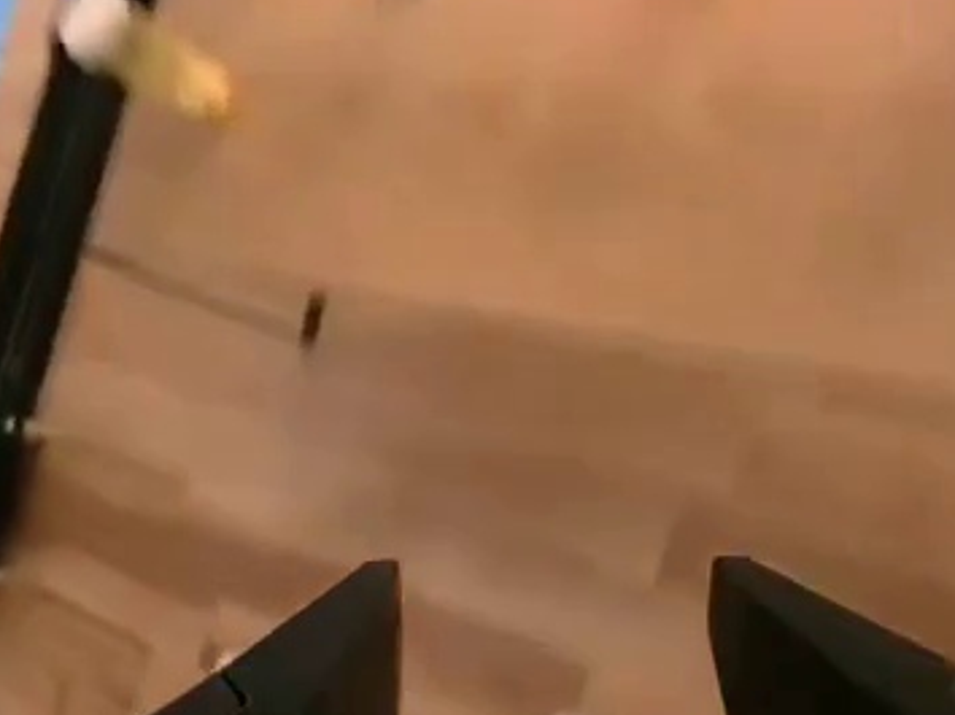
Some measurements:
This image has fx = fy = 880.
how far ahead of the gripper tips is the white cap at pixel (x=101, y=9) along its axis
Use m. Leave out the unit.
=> 0.236
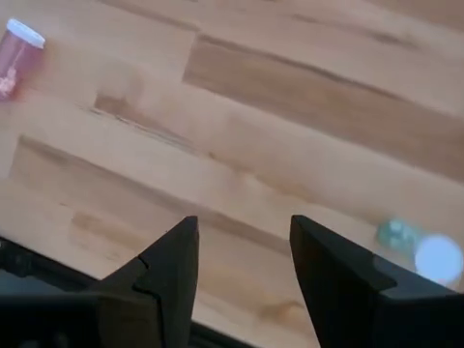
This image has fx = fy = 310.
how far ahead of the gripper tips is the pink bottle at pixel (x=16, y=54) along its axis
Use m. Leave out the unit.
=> 0.180
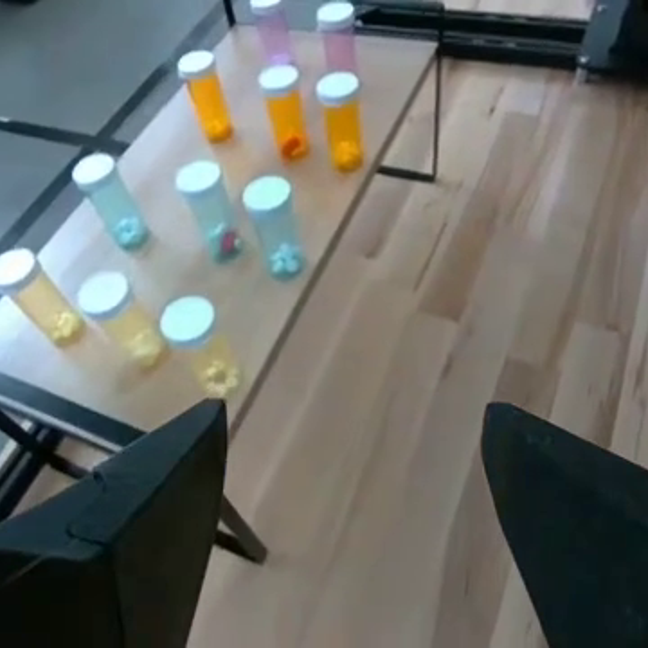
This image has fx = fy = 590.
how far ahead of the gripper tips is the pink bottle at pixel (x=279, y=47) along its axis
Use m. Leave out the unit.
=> 0.431
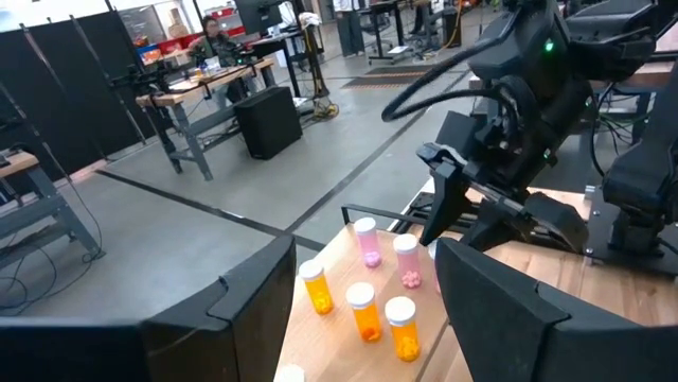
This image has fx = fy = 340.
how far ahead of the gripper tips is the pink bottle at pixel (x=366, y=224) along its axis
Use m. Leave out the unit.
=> 0.291
